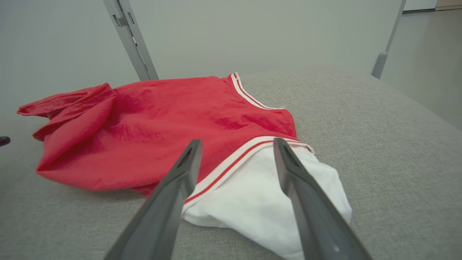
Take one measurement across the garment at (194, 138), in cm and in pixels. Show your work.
Real size ≈ 29.7 cm
Endpoints: (44, 150), (295, 130)
Size in pixels = sqrt((295 - 44)^2 + (150 - 130)^2) = 252 px
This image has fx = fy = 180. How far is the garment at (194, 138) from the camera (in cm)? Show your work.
Distance = focal length * real size / size in pixels = 180 * 29.7 / 252 = 21.2 cm
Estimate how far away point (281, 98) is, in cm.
29.5
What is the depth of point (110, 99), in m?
0.26
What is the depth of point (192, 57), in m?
0.68
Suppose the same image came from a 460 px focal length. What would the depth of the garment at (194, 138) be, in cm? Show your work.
Distance = focal length * real size / size in pixels = 460 * 29.7 / 252 = 54.2 cm
